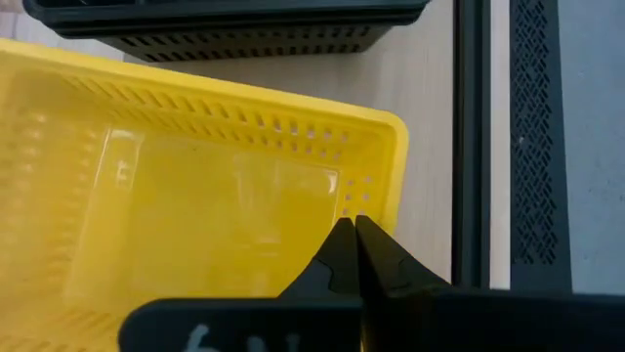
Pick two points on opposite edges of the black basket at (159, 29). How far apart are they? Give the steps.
True size ≈ 14.1 cm
Edges: (55, 30), (387, 30)
Size in the image = 387 − 55 = 332 px
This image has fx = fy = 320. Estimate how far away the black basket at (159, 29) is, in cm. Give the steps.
Depth = focal length × true size / size in the image = 320 × 14.1 / 332 = 13.6 cm
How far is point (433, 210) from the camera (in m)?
0.19
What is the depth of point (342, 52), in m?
0.19
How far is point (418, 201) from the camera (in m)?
0.19
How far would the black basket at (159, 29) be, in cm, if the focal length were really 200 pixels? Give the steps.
Depth = focal length × true size / size in the image = 200 × 14.1 / 332 = 8.5 cm
